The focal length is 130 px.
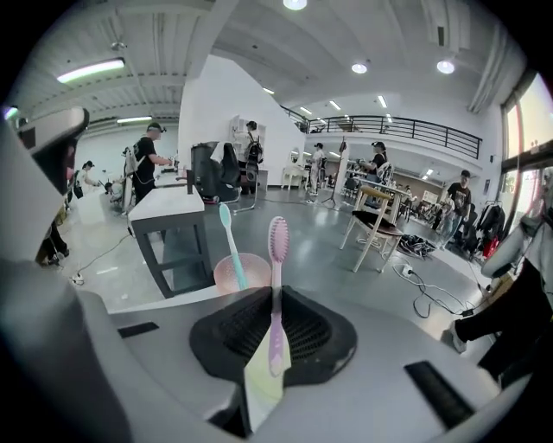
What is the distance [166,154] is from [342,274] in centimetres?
574.2

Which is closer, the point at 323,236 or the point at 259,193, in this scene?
the point at 323,236

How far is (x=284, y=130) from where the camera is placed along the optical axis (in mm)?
3713

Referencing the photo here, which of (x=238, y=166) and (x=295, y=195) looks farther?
(x=295, y=195)

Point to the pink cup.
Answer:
[254, 270]

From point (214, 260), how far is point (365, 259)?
4.623 feet

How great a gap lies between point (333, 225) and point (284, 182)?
3029mm

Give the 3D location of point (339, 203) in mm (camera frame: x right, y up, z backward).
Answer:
(1646, 503, -3299)

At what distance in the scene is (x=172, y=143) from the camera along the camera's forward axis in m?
3.376

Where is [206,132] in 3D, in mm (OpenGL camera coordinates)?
(-1623, 2029, -2396)

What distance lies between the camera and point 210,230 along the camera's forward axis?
4.509 ft

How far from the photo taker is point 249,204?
2341 mm

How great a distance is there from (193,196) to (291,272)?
0.884 m

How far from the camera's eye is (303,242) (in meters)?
1.347

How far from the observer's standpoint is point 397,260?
1134mm

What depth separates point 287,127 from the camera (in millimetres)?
3731

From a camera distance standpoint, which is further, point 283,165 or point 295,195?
point 283,165

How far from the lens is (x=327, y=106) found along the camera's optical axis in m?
4.873

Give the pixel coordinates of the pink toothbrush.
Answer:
[277,247]
